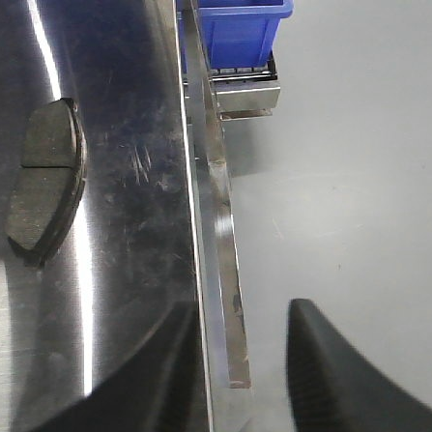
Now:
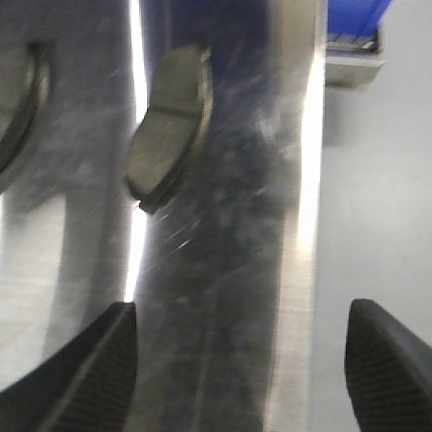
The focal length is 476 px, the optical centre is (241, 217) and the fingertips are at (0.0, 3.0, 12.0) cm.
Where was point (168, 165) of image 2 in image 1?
[47, 218]
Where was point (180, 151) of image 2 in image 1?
[58, 202]
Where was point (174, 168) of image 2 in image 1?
[54, 220]
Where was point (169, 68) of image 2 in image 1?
[38, 125]
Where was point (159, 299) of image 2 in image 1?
[57, 349]
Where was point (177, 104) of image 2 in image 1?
[50, 158]
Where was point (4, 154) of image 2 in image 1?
out of view
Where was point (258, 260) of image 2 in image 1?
[148, 290]
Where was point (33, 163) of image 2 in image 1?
out of view
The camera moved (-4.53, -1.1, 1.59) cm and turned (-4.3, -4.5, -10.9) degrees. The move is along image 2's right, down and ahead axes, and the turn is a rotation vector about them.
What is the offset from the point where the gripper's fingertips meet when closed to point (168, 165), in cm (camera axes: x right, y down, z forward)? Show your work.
Same point in image 1: (47, 218)
Lens distortion: small
Corrected for the turn = (47, 218) rotated by (4.3, 4.5, 10.9) degrees = (95, 150)
Disparity in x = 95 − 168 = -73 px
Pixels from centre = 95 − 241 = -146 px
Depth = (focal length × move right − pixels from centre × move ahead) ÷ disparity = (476 × (-4.53) − (-146) × 1.59) ÷ (-73) = (-2156.28 − (-232.14)) ÷ (-73) = -1924.14 ÷ (-73) = 26.4 cm
Right of the camera = (x − centre x) × depth ÷ focal length = (168 − 241) × 26.4 ÷ 476 = -4.0 cm
Down from the camera = (y − centre y) × depth ÷ focal length = (165 − 217) × 26.4 ÷ 476 = -2.9 cm
Offset = (right, down, depth) − fingertips = (-4.0, -2.9, 26.4) − (0.0, 3.0, 12.0) = (-4.0, -5.9, 14.4) cm
If I closed now, would that point be between the fingertips? no
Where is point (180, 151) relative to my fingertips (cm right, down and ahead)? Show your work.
Same point in image 1: (58, 202)
Lens distortion: small
Corrected for the turn = (58, 202) rotated by (4.3, 4.5, 10.9) degrees = (108, 137)
Disparity in x = 108 − 180 = -72 px
Pixels from centre = 108 − 241 = -133 px
Depth = (focal length × move right − pixels from centre × move ahead) ÷ disparity = (476 × (-4.53) − (-133) × 1.59) ÷ (-72) = (-2156.28 − (-211.47)) ÷ (-72) = -1944.81 ÷ (-72) = 27.0 cm
Right of the camera = (x − centre x) × depth ÷ focal length = (180 − 241) × 27.0 ÷ 476 = -3.5 cm
Down from the camera = (y − centre y) × depth ÷ focal length = (151 − 217) × 27.0 ÷ 476 = -3.7 cm
Offset = (right, down, depth) − fingertips = (-3.5, -3.7, 27.0) − (0.0, 3.0, 12.0) = (-3.5, -6.7, 15.0) cm
If I closed now, would that point be between the fingertips? no
